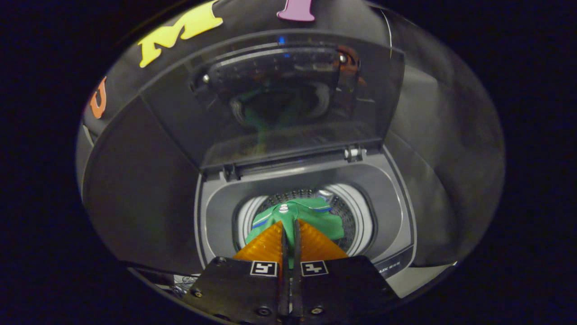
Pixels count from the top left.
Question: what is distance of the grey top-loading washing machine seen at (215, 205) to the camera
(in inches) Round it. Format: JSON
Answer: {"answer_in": 9}

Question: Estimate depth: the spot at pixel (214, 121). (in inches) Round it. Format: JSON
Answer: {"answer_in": 6}

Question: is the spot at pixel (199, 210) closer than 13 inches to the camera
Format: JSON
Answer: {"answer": true}

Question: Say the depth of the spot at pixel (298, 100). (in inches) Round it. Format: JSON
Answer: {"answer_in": 6}

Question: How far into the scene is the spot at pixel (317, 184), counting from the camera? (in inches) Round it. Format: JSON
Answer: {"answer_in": 10}

